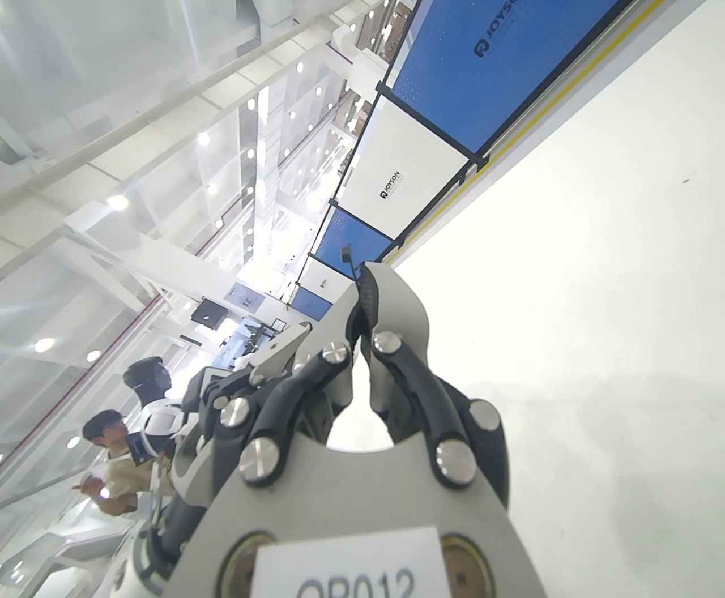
Question: Depth estimate for pixel x=317, y=195, please. (in feet) Return JSON.
Answer: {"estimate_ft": 25.4}

Question: What's the depth of pixel x=455, y=13 in this frame (feet)? Return JSON.
Answer: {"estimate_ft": 5.3}

Question: Let me know the depth of pixel x=598, y=15. (in feet) Return JSON.
Answer: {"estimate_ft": 4.7}

Question: What is the depth value of pixel x=124, y=187 (feet)? Return JSON.
Answer: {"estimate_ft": 13.6}

